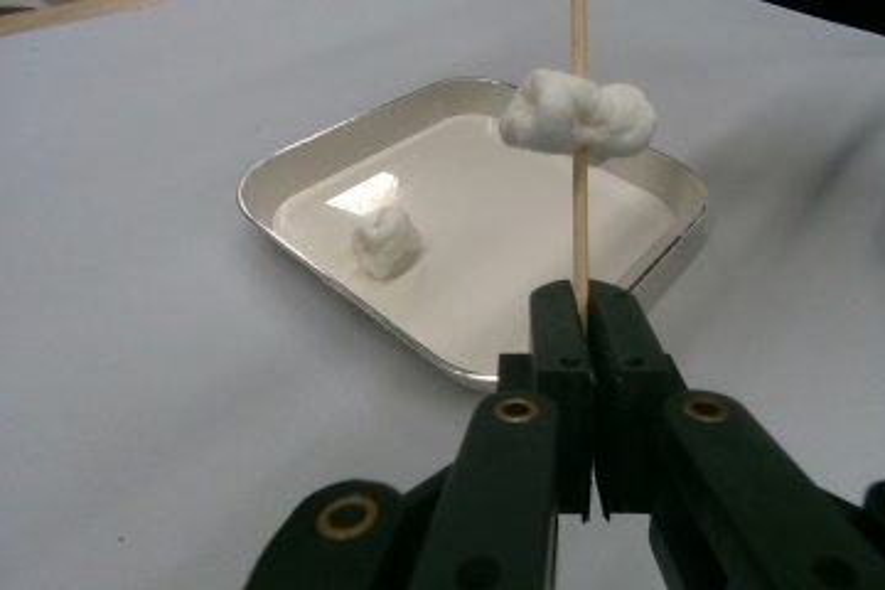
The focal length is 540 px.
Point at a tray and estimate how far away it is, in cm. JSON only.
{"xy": [419, 156], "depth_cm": 25.5}
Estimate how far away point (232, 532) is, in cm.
13.7
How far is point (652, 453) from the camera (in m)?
0.073
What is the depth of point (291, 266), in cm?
20.2
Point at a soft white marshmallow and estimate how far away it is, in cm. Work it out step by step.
Pixel: (384, 239)
Edges: (356, 257), (414, 229)
Size in the image = √((414 - 356)² + (257 - 229)²) = 64 px
Physical size ≈ 2.3 cm
Distance = focal length × physical size / size in the image = 540 × 2.3 / 64 = 19.4 cm
